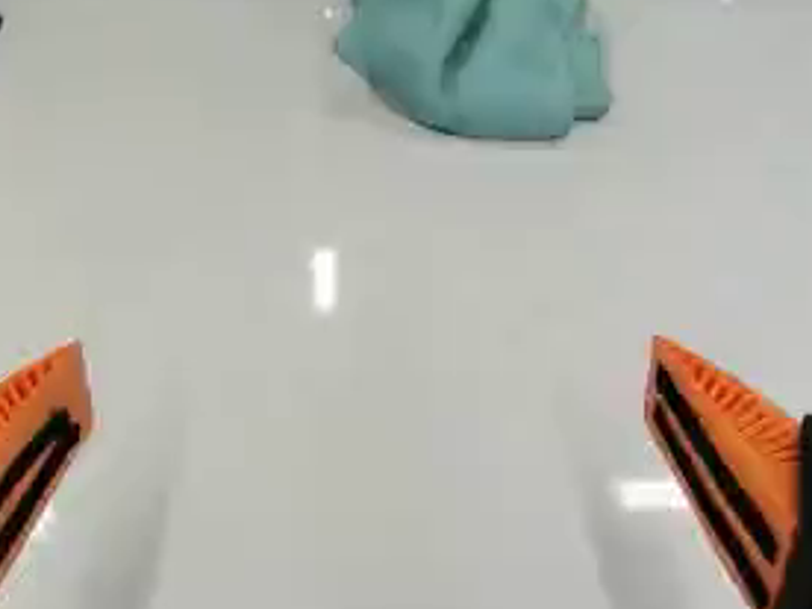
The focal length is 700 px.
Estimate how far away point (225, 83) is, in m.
0.464
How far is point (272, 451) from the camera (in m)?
0.258
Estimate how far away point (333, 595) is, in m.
0.220
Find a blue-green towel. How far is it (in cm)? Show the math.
Location: (472, 57)
Opposite edges: (340, 32), (601, 52)
Span in pixels = √((601 - 340)² + (52 - 32)²) = 262 px
Actual span ≈ 17.7 cm
Distance from the camera = focal length · actual span / span in pixels = 700 · 17.7 / 262 = 47.3 cm
